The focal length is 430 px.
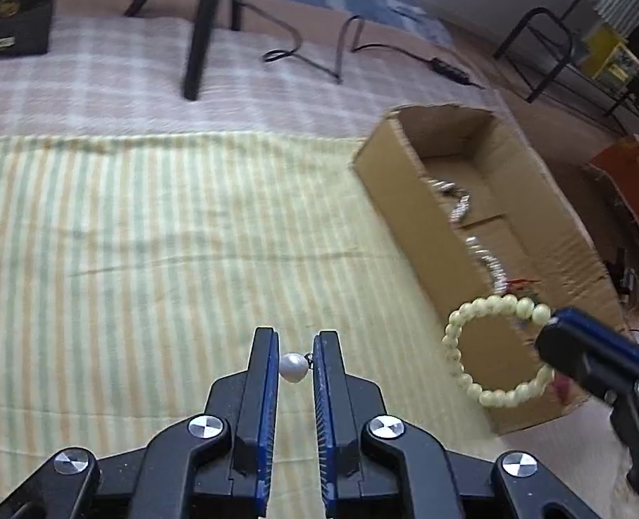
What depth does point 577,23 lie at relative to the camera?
1699mm

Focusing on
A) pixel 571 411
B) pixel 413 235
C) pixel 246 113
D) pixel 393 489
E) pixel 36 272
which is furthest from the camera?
pixel 246 113

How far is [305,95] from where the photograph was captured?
38.5 centimetres

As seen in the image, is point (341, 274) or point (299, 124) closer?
point (341, 274)

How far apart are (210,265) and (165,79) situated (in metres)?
0.180

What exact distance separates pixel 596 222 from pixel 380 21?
48.09 inches

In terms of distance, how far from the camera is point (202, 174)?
28.2cm

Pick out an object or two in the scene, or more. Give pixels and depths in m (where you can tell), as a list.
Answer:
- cable (356,46)
- bracelet (496,345)
- striped cloth (10,282): 0.190 m
- open cardboard box (475,225): 0.383 m

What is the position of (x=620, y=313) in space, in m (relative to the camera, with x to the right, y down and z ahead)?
(0.279, 0.054, 0.330)

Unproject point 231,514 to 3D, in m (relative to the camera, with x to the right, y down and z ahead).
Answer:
(-0.015, 0.046, 0.068)

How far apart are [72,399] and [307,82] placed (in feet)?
1.131

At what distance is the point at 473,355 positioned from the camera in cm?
28.6

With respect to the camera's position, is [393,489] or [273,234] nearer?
[393,489]

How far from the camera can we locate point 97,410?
0.183 meters

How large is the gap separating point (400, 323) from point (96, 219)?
8.12 inches

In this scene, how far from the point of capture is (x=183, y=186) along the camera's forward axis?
26.9 centimetres

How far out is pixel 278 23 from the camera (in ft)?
1.443

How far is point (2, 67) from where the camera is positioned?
25.0cm
